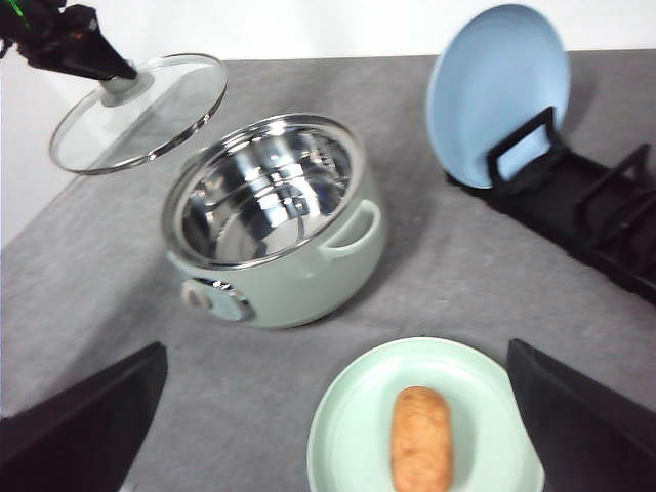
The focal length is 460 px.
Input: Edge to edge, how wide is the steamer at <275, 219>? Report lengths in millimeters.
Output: 227mm
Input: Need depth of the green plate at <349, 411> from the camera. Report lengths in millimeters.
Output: 450mm
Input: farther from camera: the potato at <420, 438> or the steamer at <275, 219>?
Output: the steamer
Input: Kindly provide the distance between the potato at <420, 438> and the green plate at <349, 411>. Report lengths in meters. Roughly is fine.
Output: 0.10m
